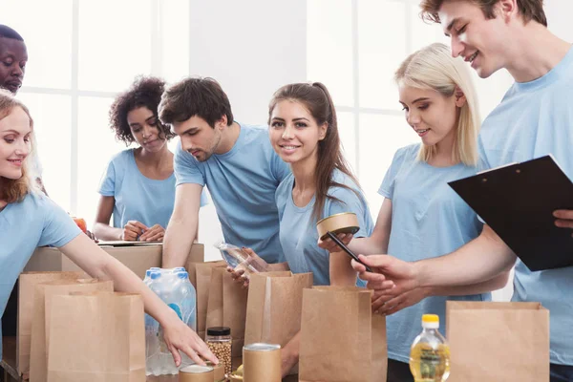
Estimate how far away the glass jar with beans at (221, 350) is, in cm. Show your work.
Opposite edges: (226, 326), (226, 374)
Physical span ≈ 10.8 cm
Apparent span = 374 - 326 = 48 px
Focal length ≈ 630 px
Distance from the camera = focal length · physical span / apparent span = 630 · 10.8 / 48 = 141.8 cm
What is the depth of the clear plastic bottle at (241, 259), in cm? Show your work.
Opposite edges: (216, 244), (265, 271)
Physical span ≈ 16.1 cm
Apparent span = √((265 - 216)² + (271 - 244)²) = 56 px
Distance from the camera = focal length · physical span / apparent span = 630 · 16.1 / 56 = 181.1 cm
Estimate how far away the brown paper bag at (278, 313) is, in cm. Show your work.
Opposite edges: (281, 271), (280, 346)
Physical span ≈ 16.3 cm
Apparent span = √((281 - 280)² + (346 - 271)²) = 75 px
Distance from the camera = focal length · physical span / apparent span = 630 · 16.3 / 75 = 136.9 cm
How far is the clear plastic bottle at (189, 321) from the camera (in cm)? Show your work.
Opposite edges: (183, 267), (189, 364)
Physical span ≈ 24.8 cm
Apparent span = √((189 - 183)² + (364 - 267)²) = 97 px
Distance from the camera = focal length · physical span / apparent span = 630 · 24.8 / 97 = 161.1 cm
